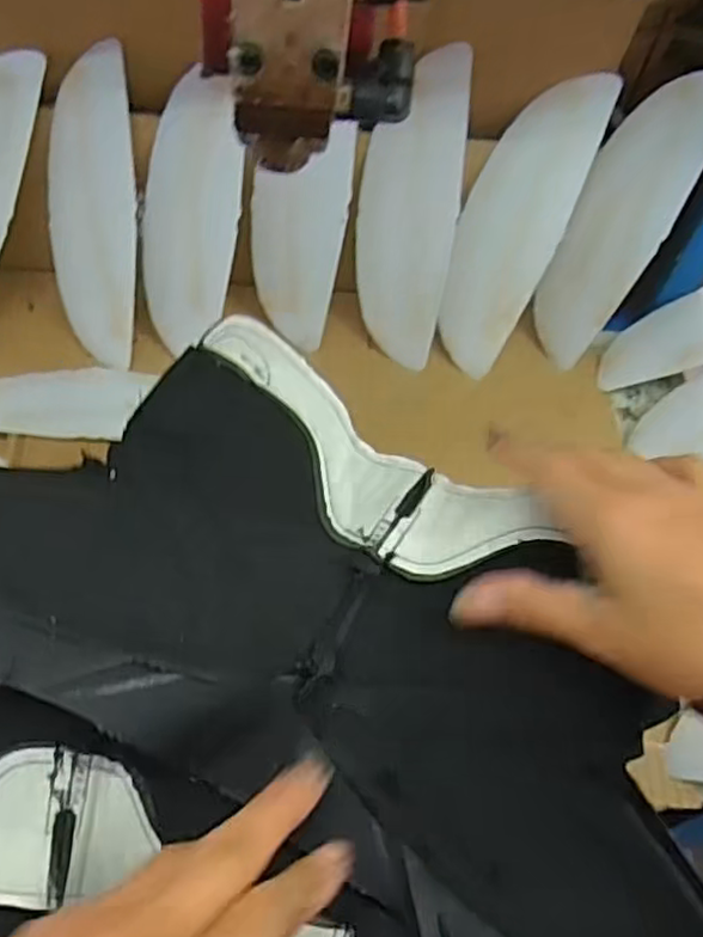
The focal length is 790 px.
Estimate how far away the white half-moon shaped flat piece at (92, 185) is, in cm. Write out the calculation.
Edge pixels: (102, 41), (102, 366)
Physical span ~ 23.7 cm
Span in pixels = 366 - 41 = 325 px
Depth = focal length * physical span / span in pixels = 790 * 23.7 / 325 = 57.6 cm
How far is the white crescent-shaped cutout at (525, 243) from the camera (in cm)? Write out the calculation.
Edge pixels: (603, 73), (456, 366)
Physical span ~ 24.3 cm
Span in pixels = sqrt((603 - 456)**2 + (366 - 73)**2) = 328 px
Depth = focal length * physical span / span in pixels = 790 * 24.3 / 328 = 58.5 cm
